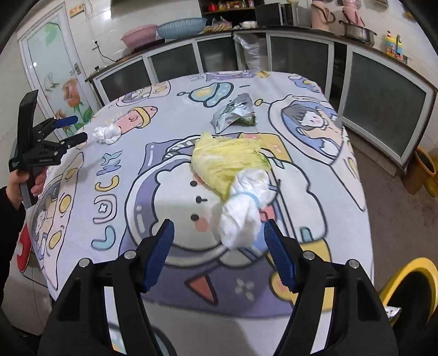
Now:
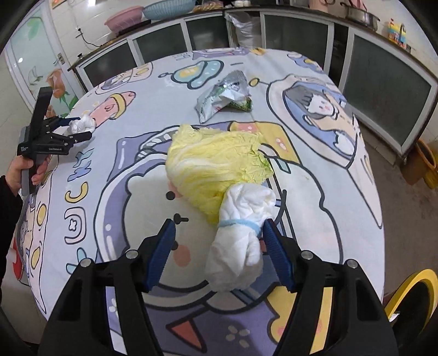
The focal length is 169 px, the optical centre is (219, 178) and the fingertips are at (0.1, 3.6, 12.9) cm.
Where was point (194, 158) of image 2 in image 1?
[213, 154]
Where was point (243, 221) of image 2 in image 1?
[245, 192]
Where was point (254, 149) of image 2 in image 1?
[257, 150]
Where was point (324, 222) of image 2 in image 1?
[309, 201]
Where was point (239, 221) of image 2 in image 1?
[242, 192]
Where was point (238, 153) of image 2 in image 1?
[244, 153]
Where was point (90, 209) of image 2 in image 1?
[121, 195]
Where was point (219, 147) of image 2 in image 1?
[231, 149]
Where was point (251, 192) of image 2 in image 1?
[250, 173]
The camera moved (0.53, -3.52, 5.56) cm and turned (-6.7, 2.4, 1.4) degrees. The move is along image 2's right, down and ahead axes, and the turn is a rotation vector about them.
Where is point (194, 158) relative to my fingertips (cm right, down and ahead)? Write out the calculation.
Match in image 1: (213, 154)
Lens distortion: small
With the camera's turn undone = (213, 154) rotated by (6.7, -2.4, -1.4) degrees = (205, 134)
Parallax in y = 134 - 158 = -24 px
Pixels from centre = 134 - 178 = -44 px
Depth = (focal length * move down - pixels from centre * move ahead) / parallax = (169 * (-3.52) - (-44) * 5.56) / (-24) = (-594.88 - (-244.64)) / (-24) = -350.24 / (-24) = 14.6 cm
Right of the camera = (x - centre x) * depth / focal length = (194 - 219) * 14.6 / 169 = -2.2 cm
Down from the camera = (y - centre y) * depth / focal length = (158 - 178) * 14.6 / 169 = -1.7 cm
Offset = (right, down, depth) - fingertips = (-2.2, -1.7, 14.6) - (0.1, 3.6, 12.9) = (-2.3, -5.3, 1.7) cm
Between the fingers? no
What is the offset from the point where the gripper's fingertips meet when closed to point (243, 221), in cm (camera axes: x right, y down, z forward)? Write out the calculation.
Match in image 1: (245, 192)
Lens distortion: small
With the camera's turn undone = (245, 192) rotated by (6.7, -2.4, -1.4) degrees = (238, 172)
Parallax in y = 172 - 221 = -49 px
Pixels from centre = 172 - 178 = -6 px
Depth = (focal length * move down - pixels from centre * move ahead) / parallax = (169 * (-3.52) - (-6) * 5.56) / (-49) = (-594.88 - (-33.36)) / (-49) = -561.52 / (-49) = 11.5 cm
Right of the camera = (x - centre x) * depth / focal length = (243 - 219) * 11.5 / 169 = 1.6 cm
Down from the camera = (y - centre y) * depth / focal length = (221 - 178) * 11.5 / 169 = 2.9 cm
Offset = (right, down, depth) - fingertips = (1.6, 2.9, 11.5) - (0.1, 3.6, 12.9) = (1.5, -0.7, -1.4) cm
Between the fingers? yes
